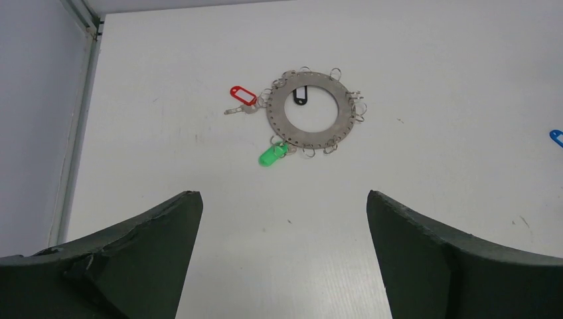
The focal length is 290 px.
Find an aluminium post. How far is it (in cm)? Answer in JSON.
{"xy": [83, 17], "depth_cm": 53.8}
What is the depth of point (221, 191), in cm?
40.7
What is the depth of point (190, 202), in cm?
13.4
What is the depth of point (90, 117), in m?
0.464
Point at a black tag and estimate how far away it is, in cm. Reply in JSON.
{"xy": [301, 96], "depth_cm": 46.9}
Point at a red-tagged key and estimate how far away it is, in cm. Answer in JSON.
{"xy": [243, 98], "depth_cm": 47.0}
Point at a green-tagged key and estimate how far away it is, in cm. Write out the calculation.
Position in the image: (272, 155)
Edges: (261, 165), (286, 143)
Span in pixels = sqrt((286 - 261)**2 + (165 - 143)**2) = 33 px
Actual span ~ 5.0 cm
Distance = focal length * actual span / span in pixels = 290 * 5.0 / 33 = 43.9 cm
